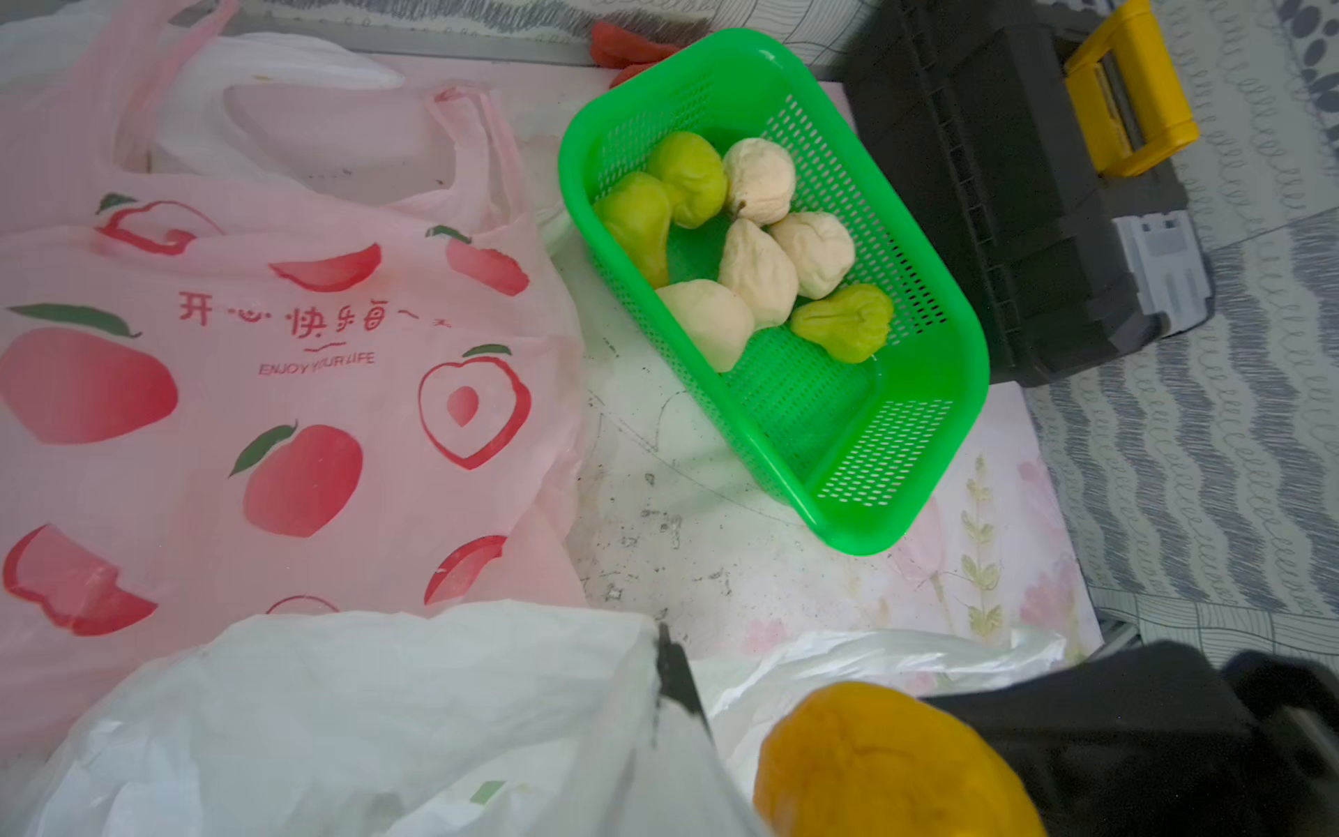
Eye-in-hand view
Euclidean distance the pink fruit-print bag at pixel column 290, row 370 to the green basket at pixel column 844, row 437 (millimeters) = 445
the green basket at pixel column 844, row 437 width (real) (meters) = 0.38
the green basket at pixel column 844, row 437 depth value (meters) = 0.47
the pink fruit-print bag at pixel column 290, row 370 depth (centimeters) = 26
